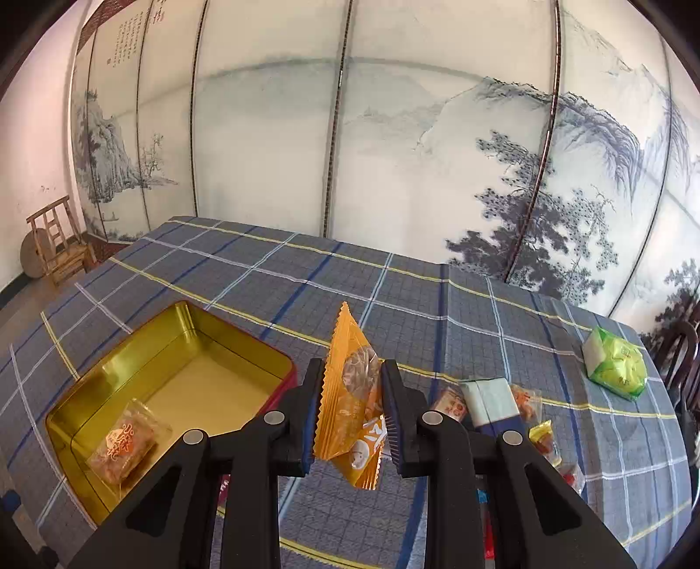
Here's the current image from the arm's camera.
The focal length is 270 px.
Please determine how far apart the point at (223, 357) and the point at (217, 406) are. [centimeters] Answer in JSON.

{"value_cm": 6.6}

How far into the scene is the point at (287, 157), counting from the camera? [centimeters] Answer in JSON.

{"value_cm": 62.9}

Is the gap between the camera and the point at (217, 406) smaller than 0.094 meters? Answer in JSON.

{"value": false}

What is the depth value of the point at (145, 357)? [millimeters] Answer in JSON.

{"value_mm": 240}

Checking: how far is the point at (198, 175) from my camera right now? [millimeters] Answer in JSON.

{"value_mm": 724}

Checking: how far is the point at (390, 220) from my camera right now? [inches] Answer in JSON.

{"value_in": 25.6}

